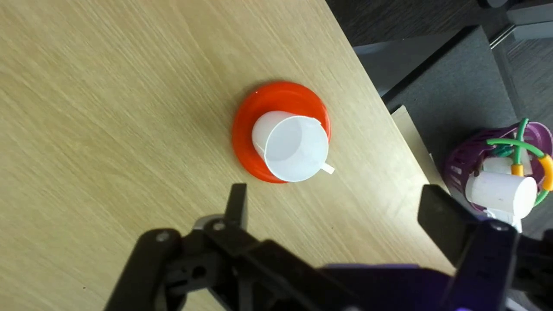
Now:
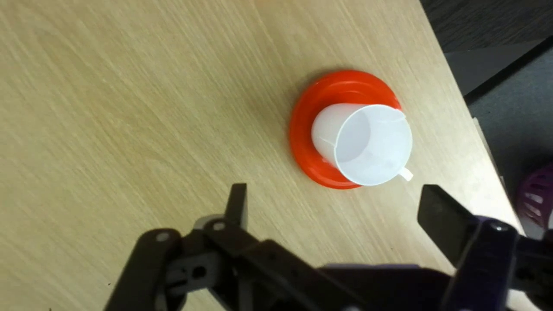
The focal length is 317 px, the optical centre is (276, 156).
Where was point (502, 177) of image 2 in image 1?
[430, 154]
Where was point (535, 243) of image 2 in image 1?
on the gripper
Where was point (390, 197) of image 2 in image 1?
[327, 185]
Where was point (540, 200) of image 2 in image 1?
[460, 172]
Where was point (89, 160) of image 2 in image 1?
[53, 181]
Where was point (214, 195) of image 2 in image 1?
[171, 200]
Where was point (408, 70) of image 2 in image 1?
[330, 77]
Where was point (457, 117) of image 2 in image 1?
[376, 112]
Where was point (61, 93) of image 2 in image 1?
[20, 124]
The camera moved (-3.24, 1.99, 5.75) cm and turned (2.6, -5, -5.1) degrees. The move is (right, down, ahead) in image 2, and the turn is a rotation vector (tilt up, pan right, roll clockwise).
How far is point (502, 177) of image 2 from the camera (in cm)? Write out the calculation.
Match in image 1: (430, 154)
Lens distortion: small
Corrected for the turn = (430, 154) rotated by (-2.6, 5, 5.1) degrees = (465, 184)
Parallax in x = 465 − 502 = -37 px
Pixels from centre = 465 − 276 = 189 px
Depth = (focal length × move right − pixels from centre × move ahead) / parallax = (317 × (-3.24) − 189 × 5.75) / (-37) = (-1027.08 − 1086.75) / (-37) = -2113.83 / (-37) = 57.1 cm
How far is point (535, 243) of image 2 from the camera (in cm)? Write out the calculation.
Match in image 1: it moves with the camera, so can't triangulate
Depth ≈ 11.4 cm
